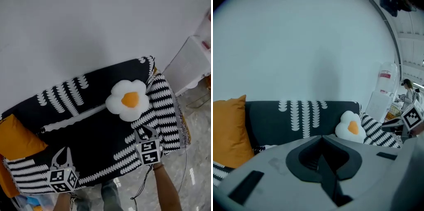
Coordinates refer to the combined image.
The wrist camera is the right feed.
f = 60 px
What's the distance to the spot at (353,79) from the camera position?
Options: 49.6 centimetres | 23.2 centimetres | 10.8 centimetres
-> 49.6 centimetres
How far does the spot at (368,130) lie from the point of view of this shot?
Options: 14.8 centimetres | 26.6 centimetres | 47.8 centimetres
-> 47.8 centimetres
How far does the spot at (362,96) lie from the point of view of this shot?
Options: 135.1 centimetres | 64.7 centimetres | 588.4 centimetres | 281.9 centimetres
-> 64.7 centimetres
Say which is nearer to the lens: the spot at (338,81) or the spot at (303,73).
Options: the spot at (303,73) | the spot at (338,81)
-> the spot at (303,73)
From the camera's point of view, which is nearer: the spot at (324,121) or the spot at (296,134)?
Options: the spot at (324,121) | the spot at (296,134)
-> the spot at (296,134)
Work out how far the spot at (368,130) is from the spot at (338,81).
Options: 37.7 centimetres | 55.1 centimetres
-> 55.1 centimetres
